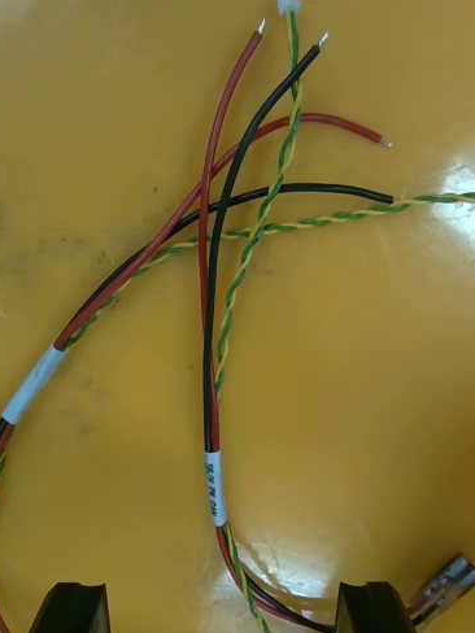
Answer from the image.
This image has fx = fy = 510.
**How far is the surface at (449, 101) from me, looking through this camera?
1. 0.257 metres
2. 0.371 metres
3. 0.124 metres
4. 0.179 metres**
3. 0.124 metres

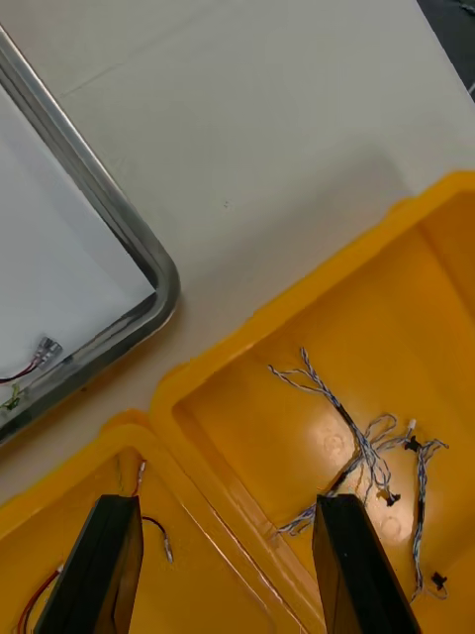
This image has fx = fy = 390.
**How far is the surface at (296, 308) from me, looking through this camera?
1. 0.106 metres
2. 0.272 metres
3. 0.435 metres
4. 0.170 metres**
2. 0.272 metres

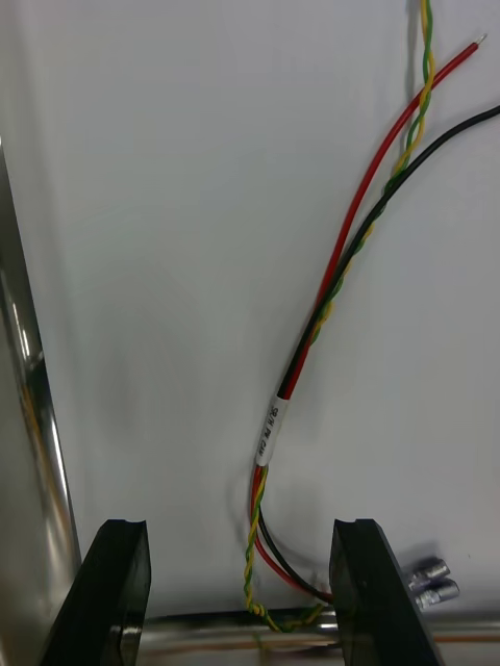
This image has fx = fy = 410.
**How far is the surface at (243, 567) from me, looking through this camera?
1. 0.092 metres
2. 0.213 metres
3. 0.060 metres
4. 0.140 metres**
4. 0.140 metres

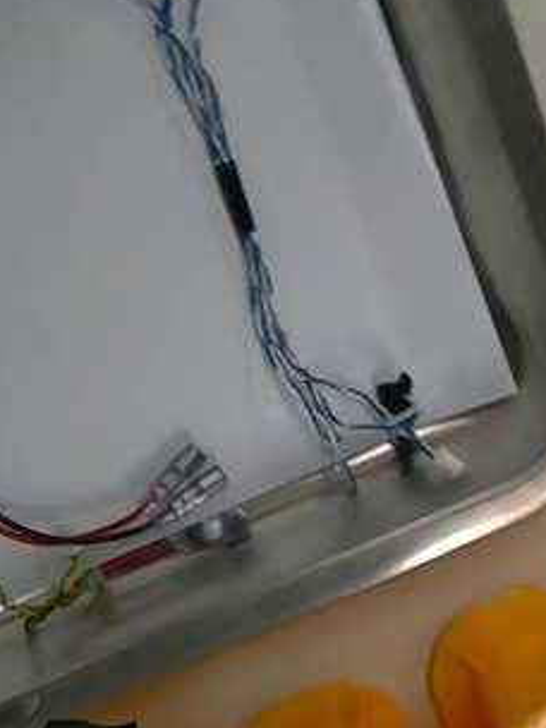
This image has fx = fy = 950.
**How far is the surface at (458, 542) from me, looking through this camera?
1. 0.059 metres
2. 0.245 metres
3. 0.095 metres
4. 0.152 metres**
2. 0.245 metres

